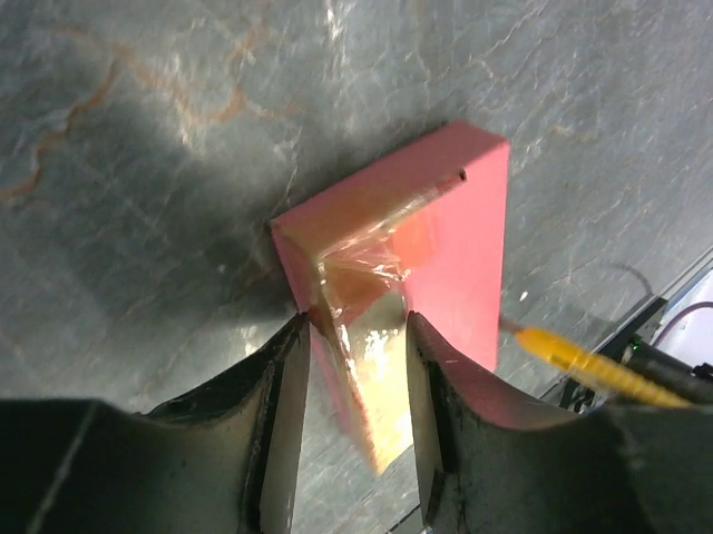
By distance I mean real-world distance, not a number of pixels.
**How long would a straight line from the point at 207,388 to the point at 599,147 be?**
0.247 m

**Depth-wise, which is further back, the point at 615,238 or the point at 599,147?**
The point at 615,238

**Is the distance from the camera to the point at 414,372 greater than the distance to the point at 207,388?**
Yes

**Okay, the point at 250,506 versus the point at 642,447: which one's closer to the camera?**
The point at 642,447

**Quick check: how far is the point at 269,59 from the point at 250,506?**
0.100 m

